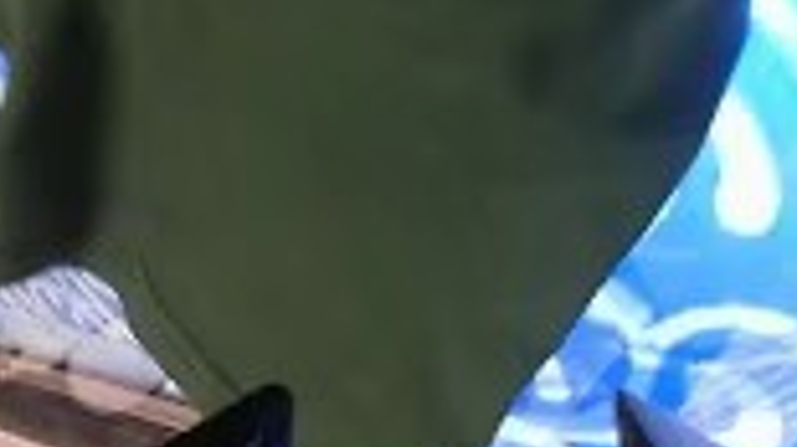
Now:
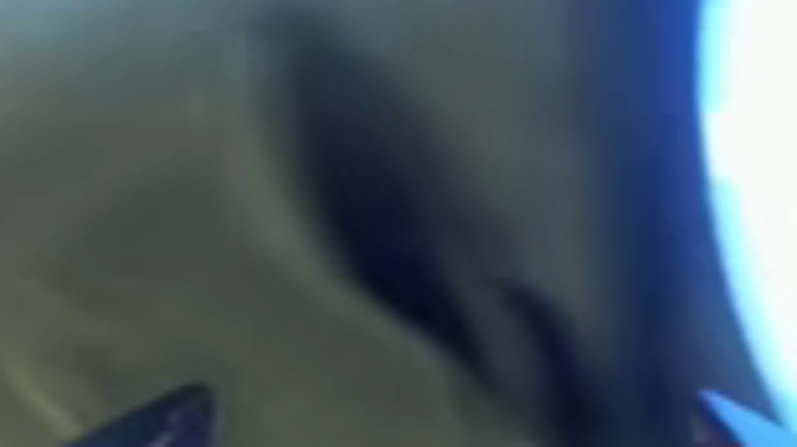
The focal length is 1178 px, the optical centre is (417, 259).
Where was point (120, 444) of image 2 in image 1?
on the gripper
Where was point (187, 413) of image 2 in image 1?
on the gripper
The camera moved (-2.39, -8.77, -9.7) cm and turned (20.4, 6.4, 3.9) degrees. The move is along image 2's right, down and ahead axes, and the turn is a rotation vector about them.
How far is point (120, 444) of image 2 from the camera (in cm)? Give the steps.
Same point in image 1: it moves with the camera, so can't triangulate
Depth ≈ 13.8 cm
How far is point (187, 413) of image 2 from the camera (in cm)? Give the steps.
Same point in image 1: it moves with the camera, so can't triangulate
Depth ≈ 15.2 cm
